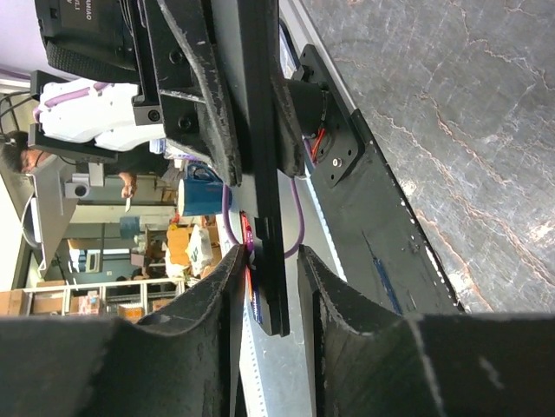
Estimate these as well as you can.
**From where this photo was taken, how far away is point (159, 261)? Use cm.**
486.4 cm

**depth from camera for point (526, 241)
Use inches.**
8.1 in

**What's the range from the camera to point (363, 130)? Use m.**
0.352 m

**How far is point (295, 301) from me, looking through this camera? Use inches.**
19.2 in

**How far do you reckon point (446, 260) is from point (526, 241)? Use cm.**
6.1 cm

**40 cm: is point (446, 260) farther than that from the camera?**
no

